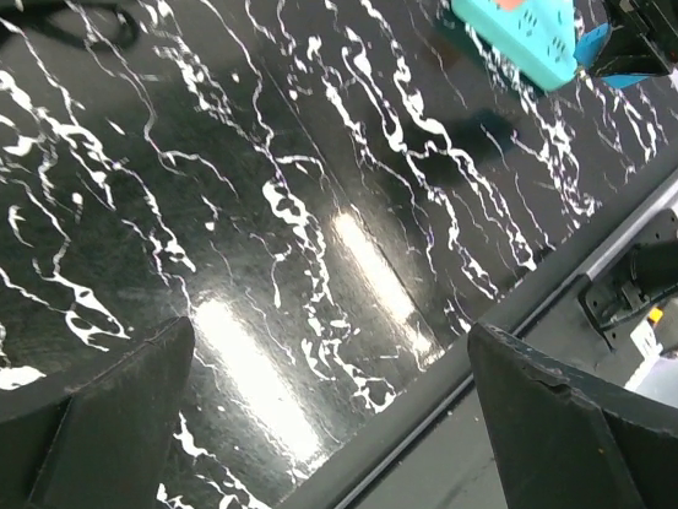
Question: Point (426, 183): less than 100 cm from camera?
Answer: yes

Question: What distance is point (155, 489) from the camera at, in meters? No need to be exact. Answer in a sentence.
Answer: Point (155, 489) lies at roughly 0.12 m from the camera.

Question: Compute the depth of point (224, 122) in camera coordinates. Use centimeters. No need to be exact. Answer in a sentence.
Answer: From the lens, point (224, 122) is about 38 cm away.

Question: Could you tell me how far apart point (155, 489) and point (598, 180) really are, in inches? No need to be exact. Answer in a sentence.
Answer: The distance separating point (155, 489) and point (598, 180) is roughly 22 in.

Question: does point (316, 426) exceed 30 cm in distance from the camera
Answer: yes

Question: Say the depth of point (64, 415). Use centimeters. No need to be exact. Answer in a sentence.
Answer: Point (64, 415) sits 8 cm from the camera.

